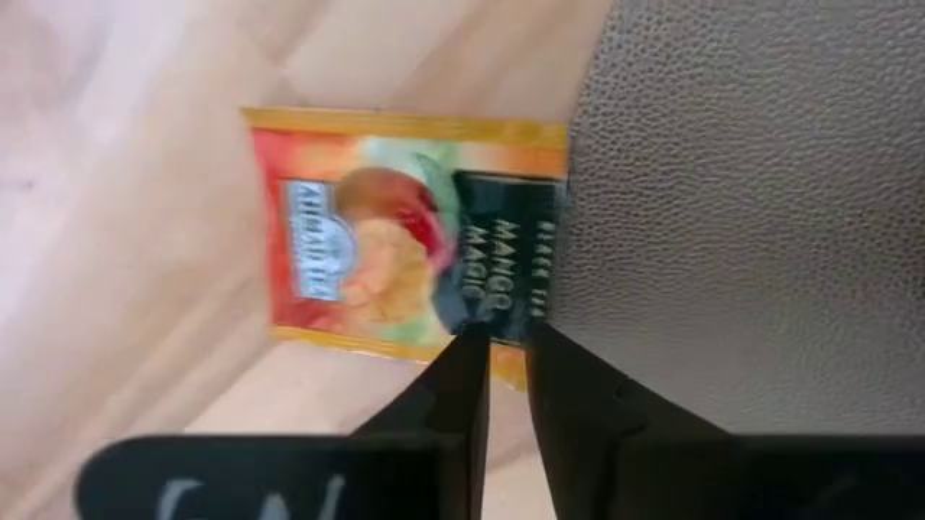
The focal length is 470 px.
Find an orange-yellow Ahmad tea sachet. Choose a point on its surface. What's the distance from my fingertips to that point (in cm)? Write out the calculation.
Where the fingertips would meet: at (509, 345), depth ≈ 11.0 cm
Orange-yellow Ahmad tea sachet: at (412, 197), depth ≈ 10.6 cm
Forward = object depth − fingertip depth = 10.6 − 11.0 = -0.4 cm
Right of the fingertips ≈ -2.2 cm
Down from the fingertips ≈ -3.4 cm
Distance = √(forward² + right² + down²) = √((-0.4)² + (-2.2)² + (-3.4)²) = 4.1 cm
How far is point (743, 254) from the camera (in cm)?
9.6
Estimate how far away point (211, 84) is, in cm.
11.0
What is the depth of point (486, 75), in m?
0.095
